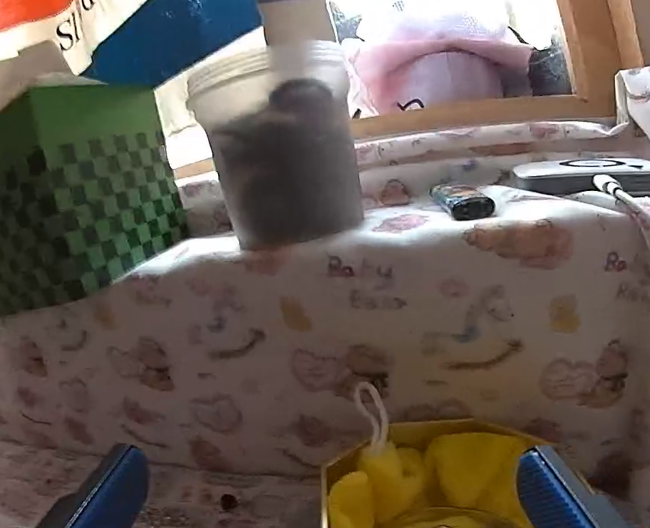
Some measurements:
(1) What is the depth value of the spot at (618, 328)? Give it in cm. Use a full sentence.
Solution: Relative to the camera, the spot at (618, 328) sits at a depth of 17.8 centimetres.
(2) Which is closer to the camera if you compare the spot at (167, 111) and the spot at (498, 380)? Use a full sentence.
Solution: Between the spot at (498, 380) and the spot at (167, 111), the nearer to the camera turns out to be the spot at (498, 380).
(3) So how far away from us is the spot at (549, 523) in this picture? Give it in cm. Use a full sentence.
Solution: From the lens, the spot at (549, 523) is about 7.5 centimetres away.
